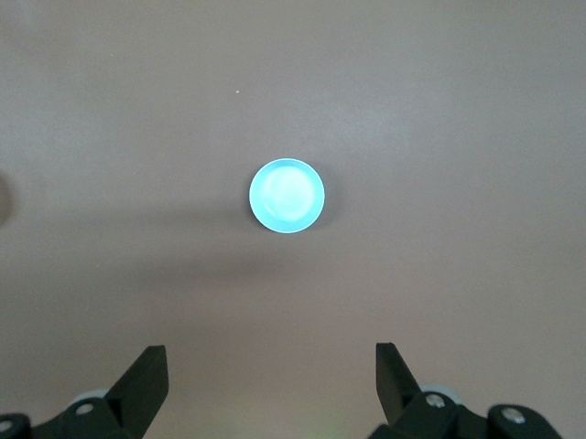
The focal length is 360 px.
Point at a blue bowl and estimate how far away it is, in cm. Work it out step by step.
Position in the image: (287, 197)
Opposite edges: (249, 196), (324, 196)
Span in pixels = 324 - 249 = 75 px
Physical span ~ 12.5 cm
Distance = focal length * physical span / span in pixels = 360 * 12.5 / 75 = 60.0 cm
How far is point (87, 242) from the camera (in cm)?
63.0
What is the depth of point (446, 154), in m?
0.599
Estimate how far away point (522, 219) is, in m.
0.617
